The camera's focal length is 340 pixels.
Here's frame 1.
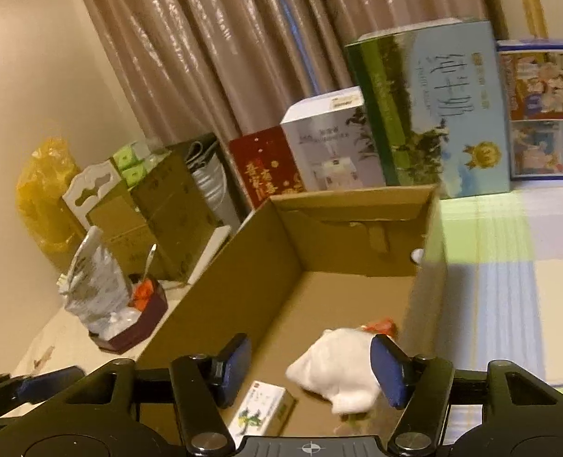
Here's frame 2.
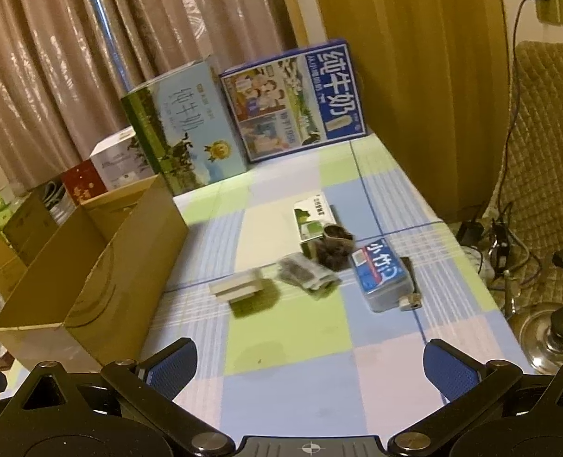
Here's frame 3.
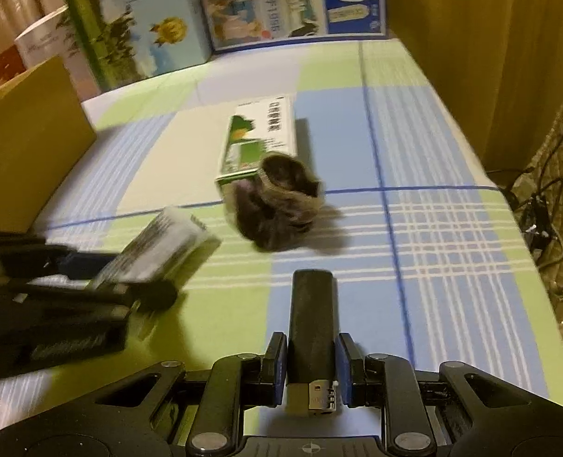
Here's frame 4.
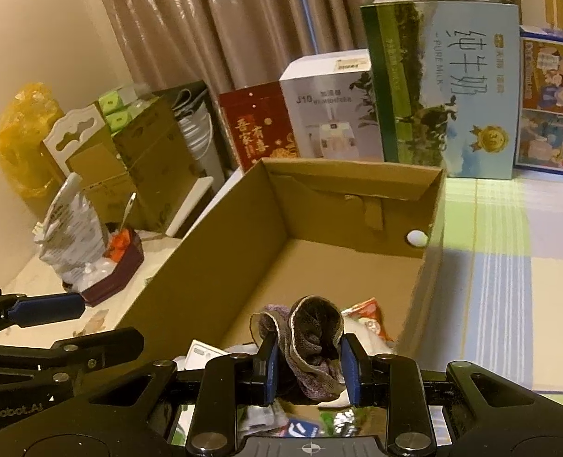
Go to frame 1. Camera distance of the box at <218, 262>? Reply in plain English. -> 0.37 metres, roughly.
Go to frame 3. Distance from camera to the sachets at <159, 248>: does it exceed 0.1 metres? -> Yep
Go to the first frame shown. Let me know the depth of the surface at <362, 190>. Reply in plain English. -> Looks like 0.37 metres.
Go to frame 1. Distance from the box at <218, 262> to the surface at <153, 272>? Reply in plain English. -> My estimate is 0.91 metres.
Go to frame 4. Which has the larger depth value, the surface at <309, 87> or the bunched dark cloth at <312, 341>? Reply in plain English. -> The surface at <309, 87>, by depth.
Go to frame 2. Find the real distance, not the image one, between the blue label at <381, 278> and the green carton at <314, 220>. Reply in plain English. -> About 0.16 metres.
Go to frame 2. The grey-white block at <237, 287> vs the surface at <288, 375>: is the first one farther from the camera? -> Yep
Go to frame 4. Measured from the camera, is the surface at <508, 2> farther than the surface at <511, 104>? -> Nope
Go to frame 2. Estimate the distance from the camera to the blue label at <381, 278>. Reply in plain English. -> I'd estimate 0.36 metres.
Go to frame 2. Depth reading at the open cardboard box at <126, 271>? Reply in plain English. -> Roughly 0.45 metres from the viewpoint.
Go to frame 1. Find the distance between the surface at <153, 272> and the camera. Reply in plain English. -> It's about 1.18 metres away.
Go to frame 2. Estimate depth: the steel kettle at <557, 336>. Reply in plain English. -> Around 0.37 metres.
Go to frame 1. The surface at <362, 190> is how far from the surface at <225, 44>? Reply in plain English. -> Straight line: 1.33 metres.
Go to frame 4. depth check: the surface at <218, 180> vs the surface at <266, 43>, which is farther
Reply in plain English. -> The surface at <218, 180> is the farther one.
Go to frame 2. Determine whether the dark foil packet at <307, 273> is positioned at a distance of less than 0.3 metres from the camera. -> Nope
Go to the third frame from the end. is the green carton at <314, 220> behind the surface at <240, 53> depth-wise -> Nope
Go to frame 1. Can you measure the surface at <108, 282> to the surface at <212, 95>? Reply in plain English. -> It comes to 0.95 metres.
